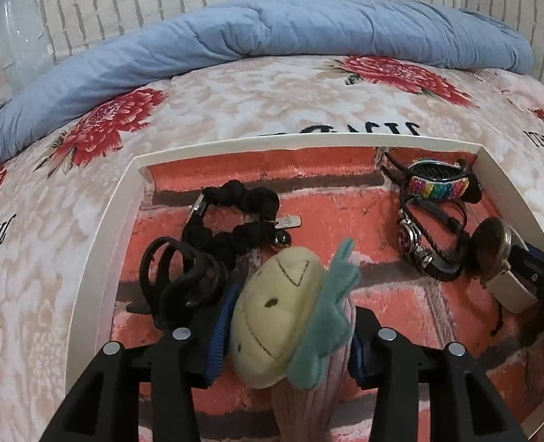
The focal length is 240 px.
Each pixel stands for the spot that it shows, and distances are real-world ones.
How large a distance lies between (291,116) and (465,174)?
0.186m

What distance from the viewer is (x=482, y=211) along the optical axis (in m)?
0.156

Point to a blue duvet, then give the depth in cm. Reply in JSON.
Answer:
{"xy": [267, 35], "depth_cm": 39.6}

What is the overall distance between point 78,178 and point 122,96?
0.290 meters

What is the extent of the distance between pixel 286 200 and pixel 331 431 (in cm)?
14.9

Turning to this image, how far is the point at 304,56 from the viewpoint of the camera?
435 mm

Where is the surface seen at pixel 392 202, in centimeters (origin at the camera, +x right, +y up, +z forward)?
(9.0, 1.5, 16.8)

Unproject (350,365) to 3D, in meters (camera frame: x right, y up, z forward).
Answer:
(0.027, -0.050, 0.071)

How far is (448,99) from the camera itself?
296mm

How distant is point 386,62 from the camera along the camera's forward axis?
0.419 metres

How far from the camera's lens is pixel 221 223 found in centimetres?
16.4

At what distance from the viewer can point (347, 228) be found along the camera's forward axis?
0.511 feet

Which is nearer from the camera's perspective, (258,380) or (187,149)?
(258,380)

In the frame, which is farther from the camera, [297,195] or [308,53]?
[308,53]

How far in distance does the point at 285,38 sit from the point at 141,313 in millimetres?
526

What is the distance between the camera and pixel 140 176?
18.0 cm

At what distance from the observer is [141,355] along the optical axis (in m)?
0.068

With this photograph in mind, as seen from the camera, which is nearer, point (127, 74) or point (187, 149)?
point (187, 149)
